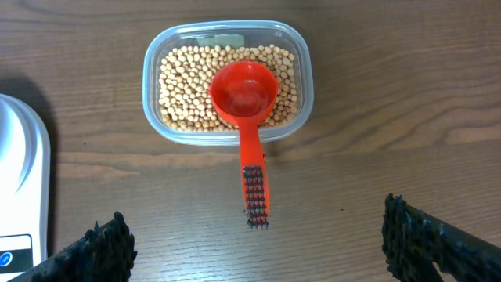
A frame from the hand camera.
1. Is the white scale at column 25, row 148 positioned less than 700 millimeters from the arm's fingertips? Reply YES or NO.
YES
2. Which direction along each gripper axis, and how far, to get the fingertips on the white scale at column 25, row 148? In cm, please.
23.7 left, 4.8 down and 16.5 forward
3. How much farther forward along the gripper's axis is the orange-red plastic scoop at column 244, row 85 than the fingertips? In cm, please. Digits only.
19.6
